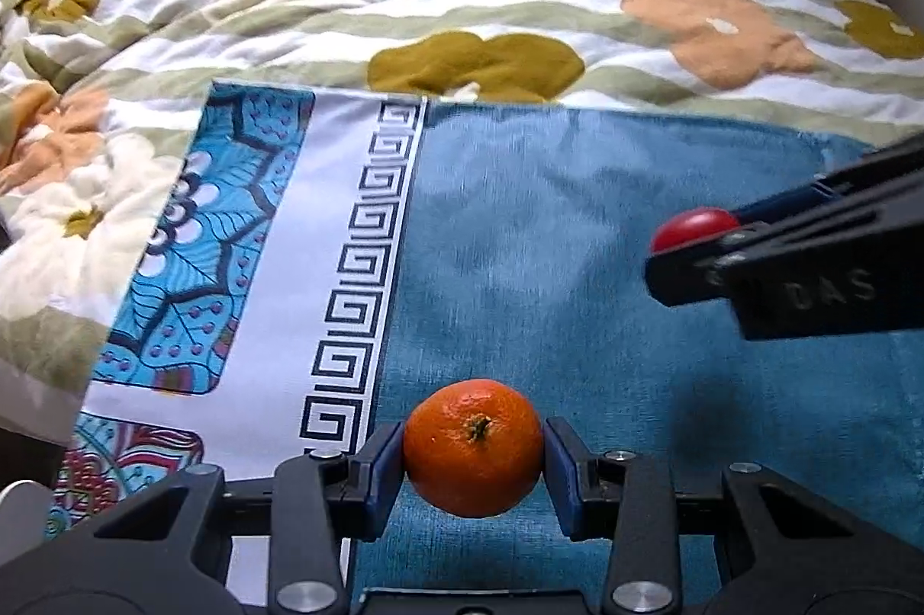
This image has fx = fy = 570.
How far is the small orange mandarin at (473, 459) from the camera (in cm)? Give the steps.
True size ≈ 3.5 cm
Endpoints: (473, 379), (473, 518)
Size in pixels = 518 − 379 = 139 px
Depth = focal length × true size ÷ size in pixels = 570 × 3.5 ÷ 139 = 14.4 cm
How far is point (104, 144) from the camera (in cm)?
60.4
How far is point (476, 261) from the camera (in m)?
0.241
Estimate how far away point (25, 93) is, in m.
0.608
